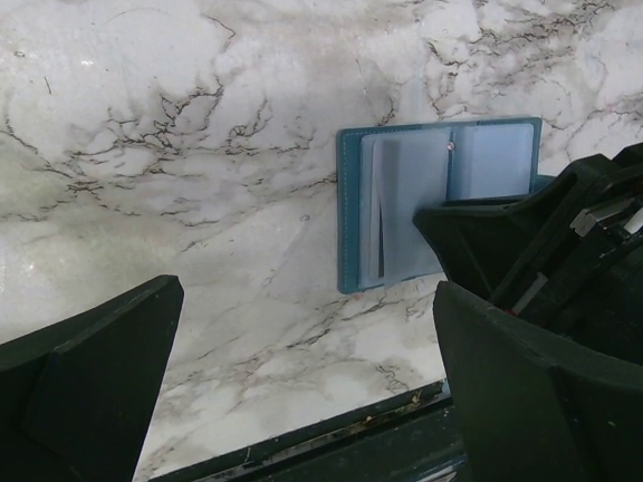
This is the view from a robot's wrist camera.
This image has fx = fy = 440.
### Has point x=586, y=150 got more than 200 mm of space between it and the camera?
Yep

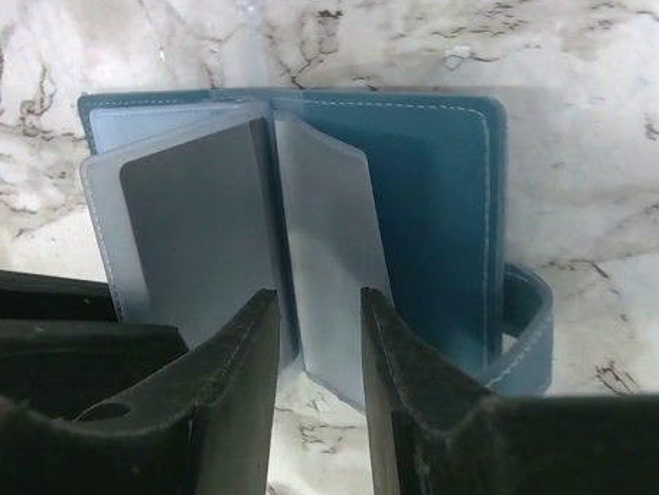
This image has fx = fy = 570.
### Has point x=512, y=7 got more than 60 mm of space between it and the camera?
Yep

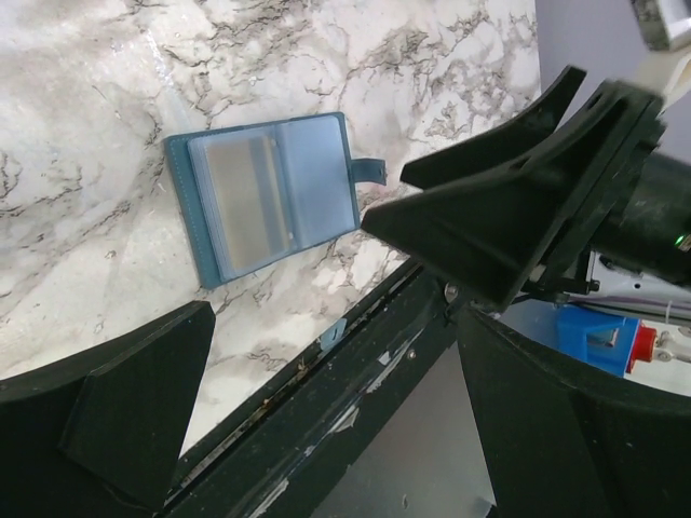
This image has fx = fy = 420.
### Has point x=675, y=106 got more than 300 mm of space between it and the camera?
Yep

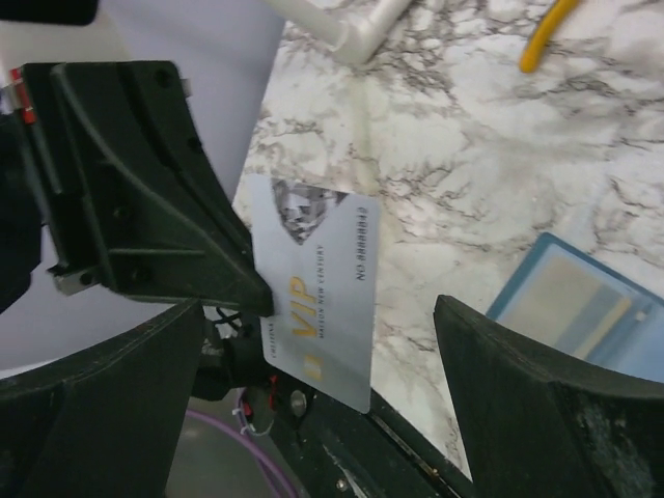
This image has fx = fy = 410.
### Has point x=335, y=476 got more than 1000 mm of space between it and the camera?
Nope

